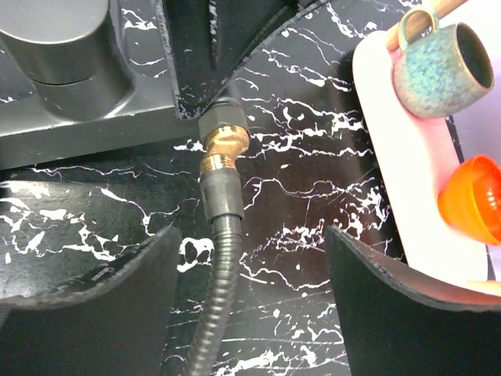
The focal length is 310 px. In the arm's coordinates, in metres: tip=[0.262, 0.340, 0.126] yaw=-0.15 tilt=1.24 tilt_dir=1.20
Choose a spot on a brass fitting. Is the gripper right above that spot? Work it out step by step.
Brass fitting: at (227, 141)
Going straight down, the gripper lands at: (174, 253)
Gap right in the image ~ -0.010 m, ignoring height (the point only appears right of the landing spot because of the viewpoint)
Gap up in the image ~ 0.048 m
Image right, in the arm's axes = (cos(yaw), sin(yaw)) = (cos(-0.15), sin(-0.15)) = (0.989, -0.149)
Image up, in the arm's axes = (-sin(yaw), cos(yaw)) = (0.149, 0.989)
Move = gap right * image right + gap up * image up = -0.010 * (0.989, -0.149) + 0.048 * (0.149, 0.989) = (-0.003, 0.049) m
Target = tip + move = (0.262, 0.340) + (-0.003, 0.049) = (0.259, 0.389) m
Distance to move = sqrt((-0.003)**2 + 0.049**2) = 0.049 m
Lined up (within 0.02 m)? 0.049 >= 0.02, so no
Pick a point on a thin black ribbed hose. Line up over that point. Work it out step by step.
Thin black ribbed hose: at (227, 226)
Going straight down, the gripper lands at: (174, 253)
Gap right in the image ~ -0.012 m, ignoring height (the point only appears right of the landing spot because of the viewpoint)
Gap up in the image ~ 0.001 m
Image right, in the arm's axes = (cos(yaw), sin(yaw)) = (cos(-0.15), sin(-0.15)) = (0.989, -0.149)
Image up, in the arm's axes = (-sin(yaw), cos(yaw)) = (0.149, 0.989)
Move = gap right * image right + gap up * image up = -0.012 * (0.989, -0.149) + 0.001 * (0.149, 0.989) = (-0.012, 0.003) m
Target = tip + move = (0.262, 0.340) + (-0.012, 0.003) = (0.250, 0.343) m
Distance to move = sqrt((-0.012)**2 + 0.003**2) = 0.012 m
Lined up to begin with (within 0.02 m)? 0.012 < 0.02, so yes
